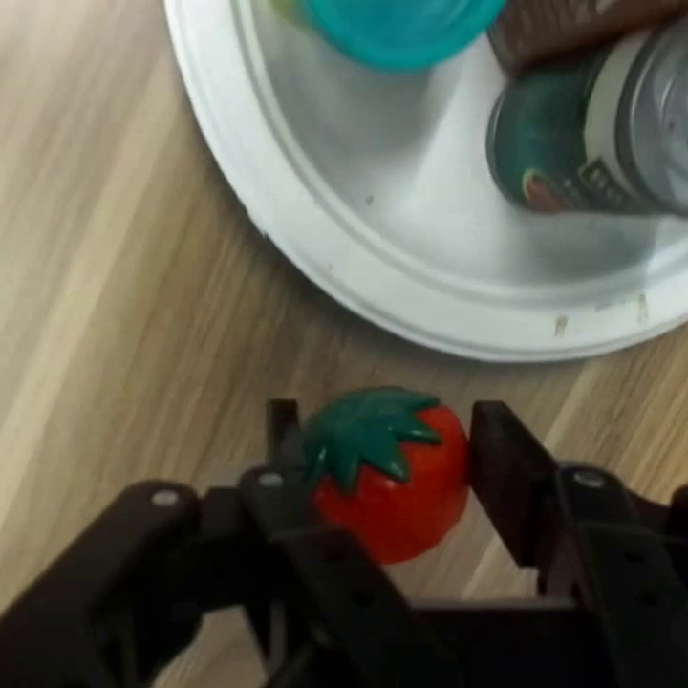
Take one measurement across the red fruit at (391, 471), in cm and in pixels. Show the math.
Actual size ≈ 4.3 cm
Endpoints: (356, 390), (426, 552)
Apparent size = √((426 − 356)² + (552 − 390)²) = 176 px
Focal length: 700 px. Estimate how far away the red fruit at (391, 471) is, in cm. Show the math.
Depth = focal length × actual size / apparent size = 700 × 4.3 / 176 = 17.1 cm
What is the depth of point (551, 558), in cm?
12.2
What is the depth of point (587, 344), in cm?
20.8
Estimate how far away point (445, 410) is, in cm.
17.4
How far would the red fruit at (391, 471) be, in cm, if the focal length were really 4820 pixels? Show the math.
Depth = focal length × actual size / apparent size = 4820 × 4.3 / 176 = 117.8 cm
